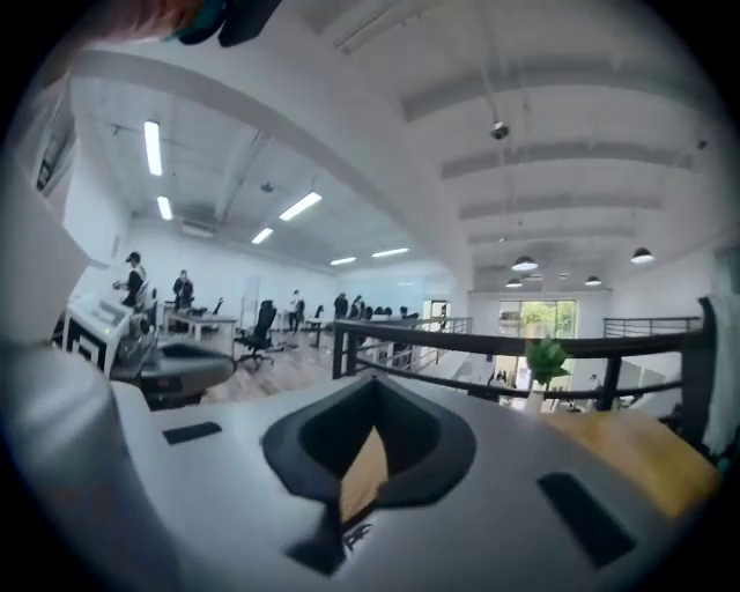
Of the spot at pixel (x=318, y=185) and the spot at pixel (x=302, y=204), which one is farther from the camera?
the spot at pixel (x=318, y=185)
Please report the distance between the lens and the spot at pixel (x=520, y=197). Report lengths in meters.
around 2.97 m
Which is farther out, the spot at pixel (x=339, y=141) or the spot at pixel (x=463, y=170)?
the spot at pixel (x=463, y=170)
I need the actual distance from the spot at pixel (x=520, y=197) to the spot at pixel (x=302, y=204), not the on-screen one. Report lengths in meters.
around 4.64 m
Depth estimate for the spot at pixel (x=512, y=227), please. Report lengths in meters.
around 3.94 m
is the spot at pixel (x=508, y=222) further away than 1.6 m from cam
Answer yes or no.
yes
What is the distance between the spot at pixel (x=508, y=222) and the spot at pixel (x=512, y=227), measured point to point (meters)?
around 0.31 m
